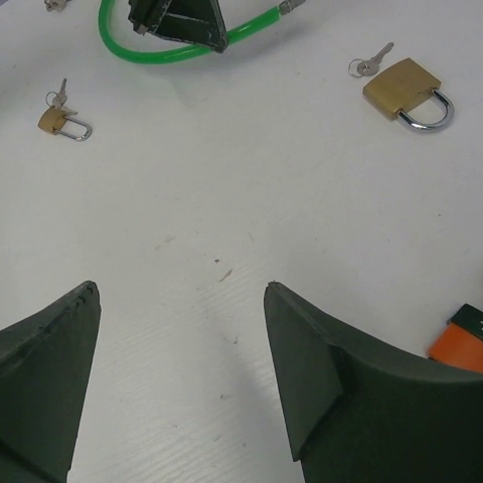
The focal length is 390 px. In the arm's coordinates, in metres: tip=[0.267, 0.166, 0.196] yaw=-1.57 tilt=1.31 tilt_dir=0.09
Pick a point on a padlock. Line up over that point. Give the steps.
Padlock: at (405, 85)
Where the gripper would land: (257, 354)
Error right in the image ≈ 0.145 m
Error up in the image ≈ 0.215 m
Image right, in the arm's axes = (cos(yaw), sin(yaw)) = (cos(-1.57), sin(-1.57)) = (0.001, -1.000)
Image up, in the arm's axes = (-sin(yaw), cos(yaw)) = (1.000, 0.001)
Move = error right * image right + error up * image up = 0.145 * (0.001, -1.000) + 0.215 * (1.000, 0.001) = (0.215, -0.145) m
New position = tip + move = (0.267, 0.166) + (0.215, -0.145) = (0.482, 0.021) m
Distance to move = sqrt(0.215^2 + (-0.145)^2) = 0.259 m
Lined up to begin with (within 0.02 m)? 0.259 >= 0.02, so no
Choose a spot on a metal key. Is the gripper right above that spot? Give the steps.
Metal key: at (367, 67)
Where the gripper would land: (257, 354)
Error right in the image ≈ 0.125 m
Error up in the image ≈ 0.260 m
Image right, in the arm's axes = (cos(yaw), sin(yaw)) = (cos(-1.57), sin(-1.57)) = (0.001, -1.000)
Image up, in the arm's axes = (-sin(yaw), cos(yaw)) = (1.000, 0.001)
Move = error right * image right + error up * image up = 0.125 * (0.001, -1.000) + 0.260 * (1.000, 0.001) = (0.260, -0.125) m
New position = tip + move = (0.267, 0.166) + (0.260, -0.125) = (0.527, 0.041) m
Distance to move = sqrt(0.260^2 + (-0.125)^2) = 0.288 m
Lined up (within 0.02 m)? 0.288 >= 0.02, so no
